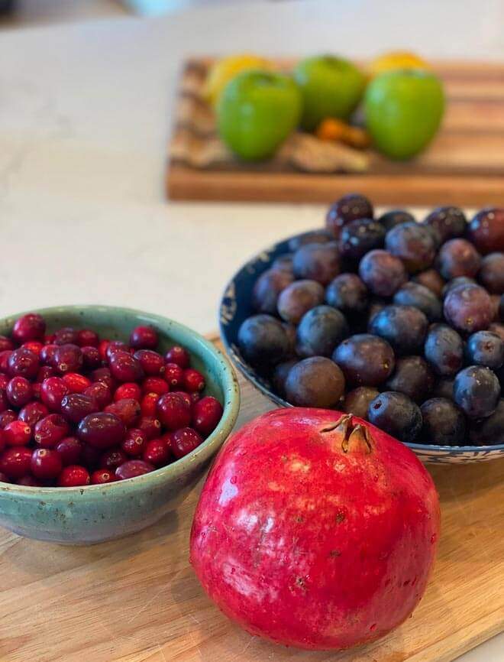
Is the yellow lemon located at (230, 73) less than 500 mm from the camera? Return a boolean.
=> false
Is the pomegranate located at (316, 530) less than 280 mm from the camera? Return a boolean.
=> false
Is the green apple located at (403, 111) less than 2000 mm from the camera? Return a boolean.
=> true
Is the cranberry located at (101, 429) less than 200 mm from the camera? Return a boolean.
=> false
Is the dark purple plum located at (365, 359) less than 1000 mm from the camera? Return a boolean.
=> true
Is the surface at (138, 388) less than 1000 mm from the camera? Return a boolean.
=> true
